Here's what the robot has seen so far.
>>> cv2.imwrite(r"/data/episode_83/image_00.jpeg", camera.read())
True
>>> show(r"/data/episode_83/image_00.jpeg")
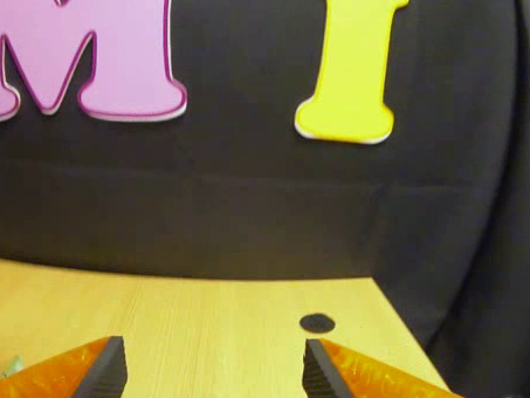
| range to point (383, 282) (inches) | 26 |
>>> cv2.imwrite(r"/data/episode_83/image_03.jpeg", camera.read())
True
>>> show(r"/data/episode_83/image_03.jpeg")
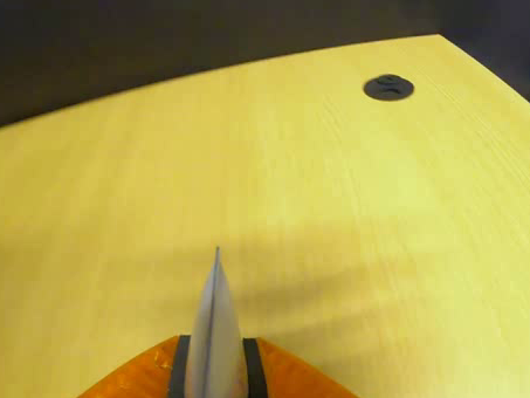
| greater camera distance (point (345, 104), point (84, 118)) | point (84, 118) |
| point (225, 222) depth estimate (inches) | 10 |
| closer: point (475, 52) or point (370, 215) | point (370, 215) |
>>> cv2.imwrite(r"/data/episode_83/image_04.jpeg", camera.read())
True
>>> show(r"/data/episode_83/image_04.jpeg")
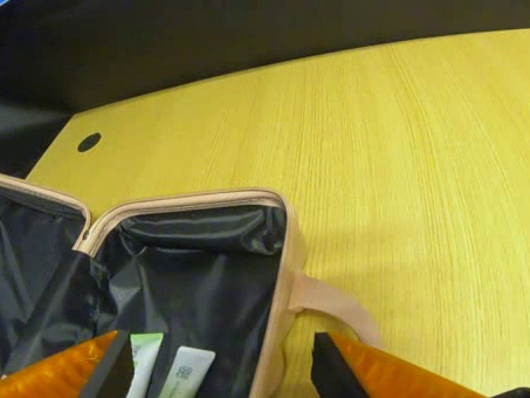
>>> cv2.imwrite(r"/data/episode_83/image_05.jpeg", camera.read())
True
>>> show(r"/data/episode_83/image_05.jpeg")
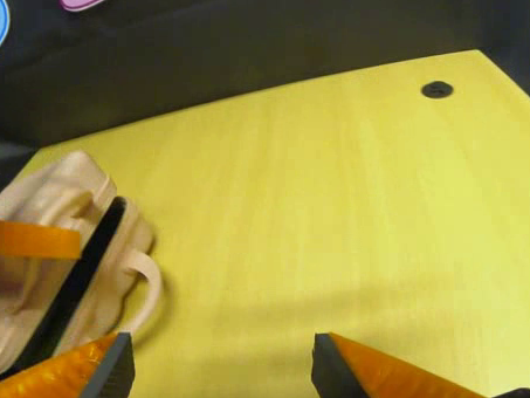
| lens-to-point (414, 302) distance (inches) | 12 |
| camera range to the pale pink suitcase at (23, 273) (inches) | 11 |
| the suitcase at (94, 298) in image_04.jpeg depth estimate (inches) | 14 |
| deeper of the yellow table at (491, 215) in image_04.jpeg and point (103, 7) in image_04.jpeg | point (103, 7) in image_04.jpeg |
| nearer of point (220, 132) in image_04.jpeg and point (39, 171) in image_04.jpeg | point (220, 132) in image_04.jpeg |
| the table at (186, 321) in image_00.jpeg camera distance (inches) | 20 |
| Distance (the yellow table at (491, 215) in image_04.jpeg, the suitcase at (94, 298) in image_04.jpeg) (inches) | 16 |
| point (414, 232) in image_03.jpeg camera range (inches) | 9 |
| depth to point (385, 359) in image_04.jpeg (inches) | 5 |
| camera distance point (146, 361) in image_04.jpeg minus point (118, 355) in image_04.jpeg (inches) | 7 |
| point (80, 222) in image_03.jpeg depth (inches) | 12 |
